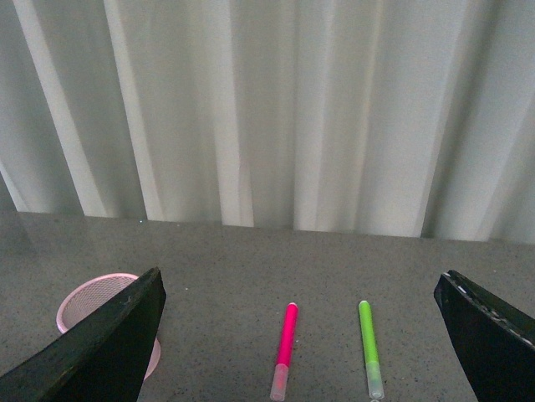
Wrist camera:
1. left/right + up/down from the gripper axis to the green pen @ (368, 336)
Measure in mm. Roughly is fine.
right by 117 mm, down by 280 mm
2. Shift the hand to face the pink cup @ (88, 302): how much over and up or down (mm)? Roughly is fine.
left by 219 mm, down by 222 mm
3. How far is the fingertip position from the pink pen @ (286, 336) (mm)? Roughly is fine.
about 349 mm
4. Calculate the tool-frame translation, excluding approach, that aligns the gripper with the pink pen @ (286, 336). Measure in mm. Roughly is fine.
right by 15 mm, down by 283 mm
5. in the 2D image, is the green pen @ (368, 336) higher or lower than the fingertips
lower
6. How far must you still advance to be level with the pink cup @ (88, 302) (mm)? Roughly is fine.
about 201 mm
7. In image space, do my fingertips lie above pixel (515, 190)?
no
